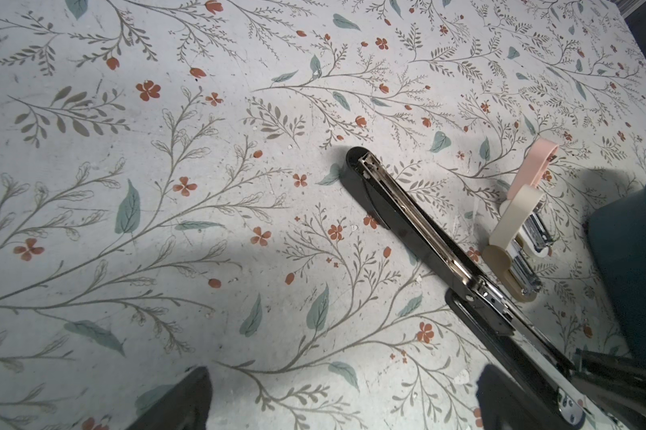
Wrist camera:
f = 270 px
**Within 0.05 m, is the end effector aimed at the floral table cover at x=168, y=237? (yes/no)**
No.

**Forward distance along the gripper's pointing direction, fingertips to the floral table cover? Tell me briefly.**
Looks like 0.099 m.

